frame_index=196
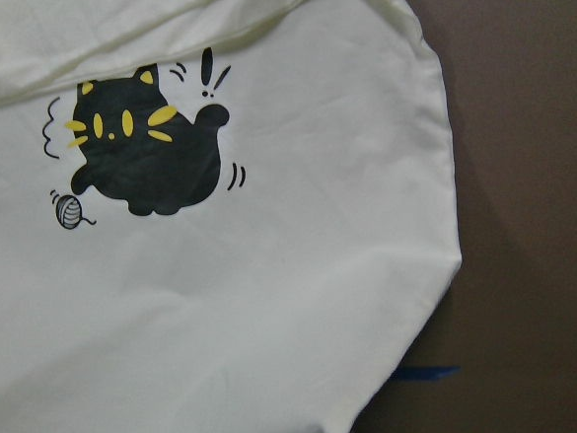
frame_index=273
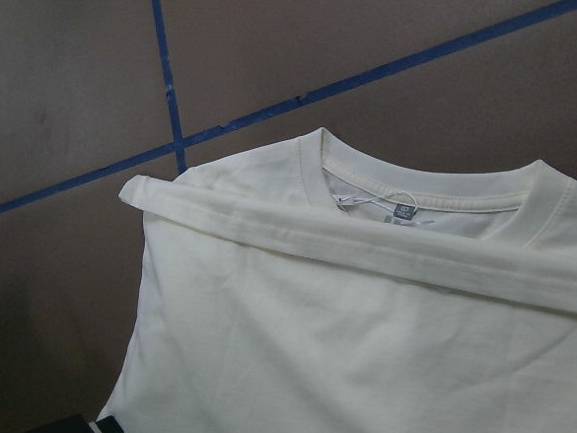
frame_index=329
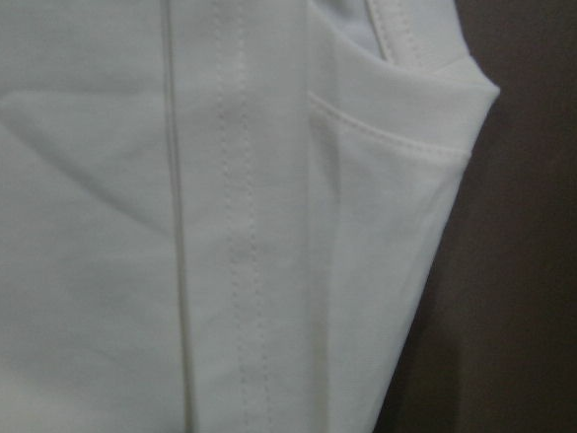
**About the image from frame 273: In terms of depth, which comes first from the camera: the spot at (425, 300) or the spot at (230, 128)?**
The spot at (425, 300).

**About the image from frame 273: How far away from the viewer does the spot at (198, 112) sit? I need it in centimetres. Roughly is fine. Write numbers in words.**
Forty-four centimetres.

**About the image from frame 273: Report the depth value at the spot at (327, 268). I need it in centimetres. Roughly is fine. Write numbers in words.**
Thirty-seven centimetres.

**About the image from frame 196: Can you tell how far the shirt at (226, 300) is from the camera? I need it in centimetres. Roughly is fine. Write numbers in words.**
Thirty-four centimetres.

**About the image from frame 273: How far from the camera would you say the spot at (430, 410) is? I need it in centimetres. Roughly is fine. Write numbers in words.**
Thirty-three centimetres.

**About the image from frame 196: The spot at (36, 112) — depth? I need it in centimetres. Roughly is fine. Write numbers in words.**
Forty centimetres.

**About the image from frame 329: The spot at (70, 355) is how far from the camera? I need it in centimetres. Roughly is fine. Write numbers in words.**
Thirteen centimetres.

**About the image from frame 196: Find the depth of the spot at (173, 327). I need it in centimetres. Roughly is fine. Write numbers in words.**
Thirty-five centimetres.

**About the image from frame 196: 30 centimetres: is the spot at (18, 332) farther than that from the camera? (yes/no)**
Yes.

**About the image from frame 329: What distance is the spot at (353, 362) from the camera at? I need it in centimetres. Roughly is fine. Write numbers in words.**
Fourteen centimetres.

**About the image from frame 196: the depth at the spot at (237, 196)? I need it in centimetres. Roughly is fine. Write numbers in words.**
Thirty-four centimetres.

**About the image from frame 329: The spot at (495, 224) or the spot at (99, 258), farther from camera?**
The spot at (495, 224).

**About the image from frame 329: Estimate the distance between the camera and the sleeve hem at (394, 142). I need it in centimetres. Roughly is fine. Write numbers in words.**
Fourteen centimetres.

